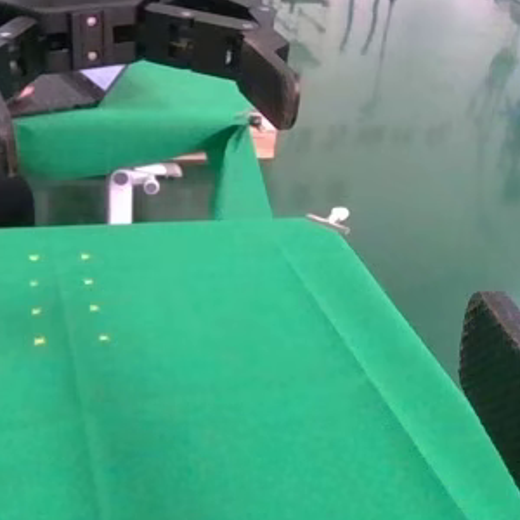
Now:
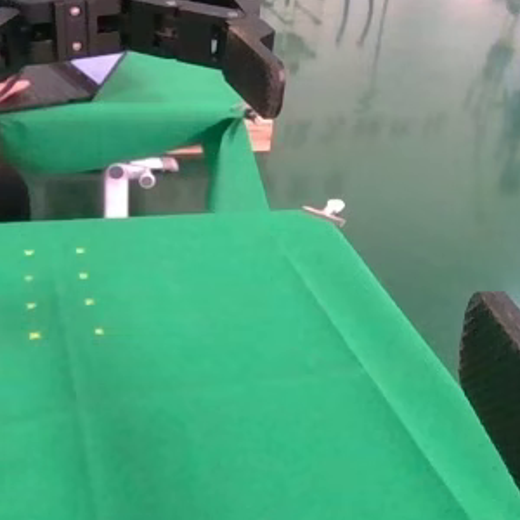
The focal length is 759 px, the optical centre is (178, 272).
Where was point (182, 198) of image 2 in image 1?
[186, 204]
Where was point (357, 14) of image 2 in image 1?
[361, 22]
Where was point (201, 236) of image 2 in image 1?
[206, 243]
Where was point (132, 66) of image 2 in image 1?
[137, 74]
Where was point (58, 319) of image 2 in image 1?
[62, 325]
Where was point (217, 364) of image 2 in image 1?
[220, 370]
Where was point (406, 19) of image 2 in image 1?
[410, 28]
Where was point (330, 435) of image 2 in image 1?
[332, 442]
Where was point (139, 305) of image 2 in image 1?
[143, 311]
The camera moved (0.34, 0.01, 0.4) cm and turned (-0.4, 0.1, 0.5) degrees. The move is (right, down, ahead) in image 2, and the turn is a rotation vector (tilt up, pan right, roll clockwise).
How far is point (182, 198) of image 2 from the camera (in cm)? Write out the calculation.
Match in image 1: (186, 204)
Lens distortion: small
Corrected for the turn = (186, 204) rotated by (0.4, -0.1, -0.5) degrees = (184, 199)
Shift in x = 184 - 182 = 2 px, too small to triangulate
Estimated depth: about 209.8 cm
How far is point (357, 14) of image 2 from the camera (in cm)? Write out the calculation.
Match in image 1: (361, 22)
Lens distortion: small
Corrected for the turn = (361, 22) rotated by (0.4, -0.1, -0.5) degrees = (358, 15)
Shift in x = 358 - 357 = 1 px, too small to triangulate
Estimated depth: about 409.7 cm
